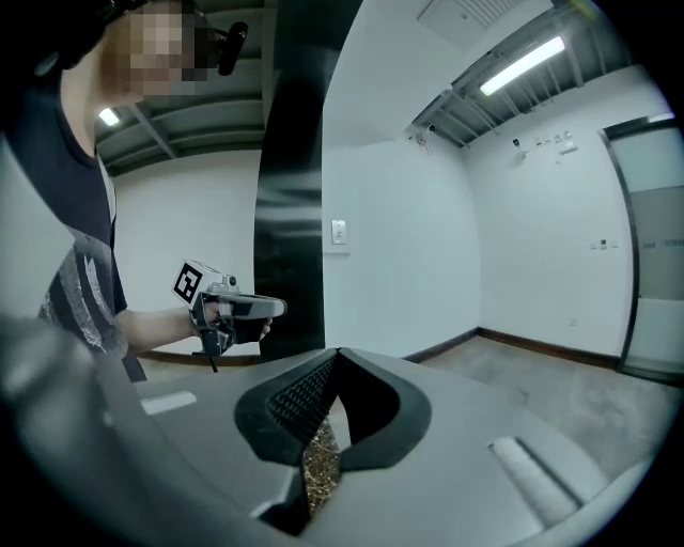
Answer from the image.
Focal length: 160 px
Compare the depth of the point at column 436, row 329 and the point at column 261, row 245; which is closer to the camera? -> The point at column 261, row 245.
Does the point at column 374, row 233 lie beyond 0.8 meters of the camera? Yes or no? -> Yes.
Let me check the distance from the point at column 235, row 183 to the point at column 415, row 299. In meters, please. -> 2.56 meters.
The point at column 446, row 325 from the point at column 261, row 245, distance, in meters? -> 2.29 meters.
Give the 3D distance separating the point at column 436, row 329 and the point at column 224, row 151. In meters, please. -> 3.65 meters.
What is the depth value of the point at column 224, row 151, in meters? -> 1.60 meters.
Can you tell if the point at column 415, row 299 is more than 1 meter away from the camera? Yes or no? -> Yes.
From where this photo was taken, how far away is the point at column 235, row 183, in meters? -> 1.67 meters.
